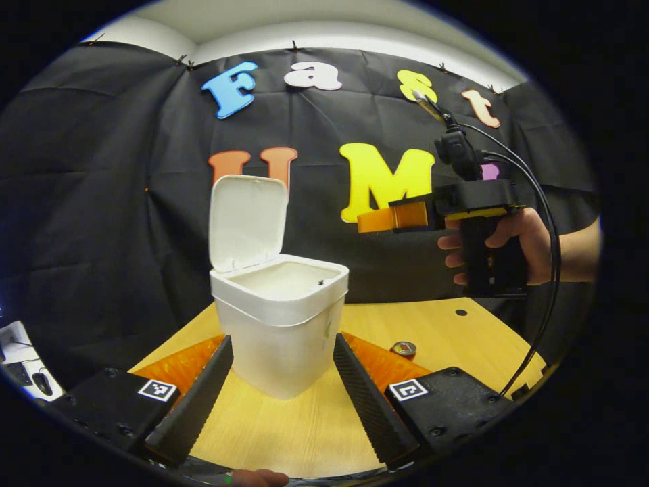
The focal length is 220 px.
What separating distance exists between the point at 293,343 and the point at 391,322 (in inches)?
18.73

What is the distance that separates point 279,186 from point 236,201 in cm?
11.0

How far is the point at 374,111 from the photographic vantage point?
0.628m

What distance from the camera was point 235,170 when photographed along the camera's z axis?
639 mm

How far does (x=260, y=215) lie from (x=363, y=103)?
631mm

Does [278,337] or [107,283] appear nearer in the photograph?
[278,337]

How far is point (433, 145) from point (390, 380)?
834 mm

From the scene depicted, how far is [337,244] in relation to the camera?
0.685 m

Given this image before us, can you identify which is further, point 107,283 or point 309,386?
point 107,283

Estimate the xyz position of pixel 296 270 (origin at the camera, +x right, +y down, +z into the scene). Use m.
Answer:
(-0.059, 0.066, 0.451)

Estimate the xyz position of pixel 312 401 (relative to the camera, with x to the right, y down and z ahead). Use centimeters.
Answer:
(-0.5, 34.0, 30.9)

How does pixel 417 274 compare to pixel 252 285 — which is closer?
pixel 252 285

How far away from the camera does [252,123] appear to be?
2.045 feet

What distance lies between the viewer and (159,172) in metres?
0.577

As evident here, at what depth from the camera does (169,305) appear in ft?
2.214

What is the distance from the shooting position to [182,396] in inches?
2.12

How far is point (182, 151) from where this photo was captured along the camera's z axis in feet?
1.947
